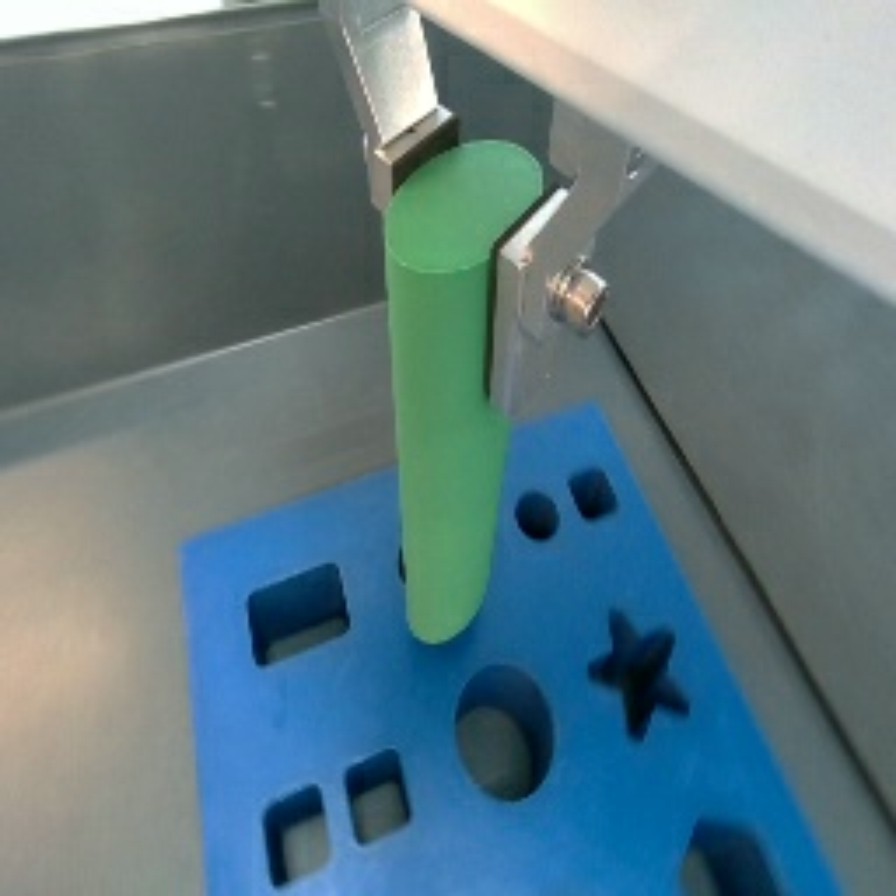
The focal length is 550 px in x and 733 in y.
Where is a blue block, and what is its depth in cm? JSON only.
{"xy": [614, 806], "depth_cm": 22.0}
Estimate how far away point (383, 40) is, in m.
0.114
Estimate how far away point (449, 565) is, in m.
0.183
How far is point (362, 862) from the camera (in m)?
0.205
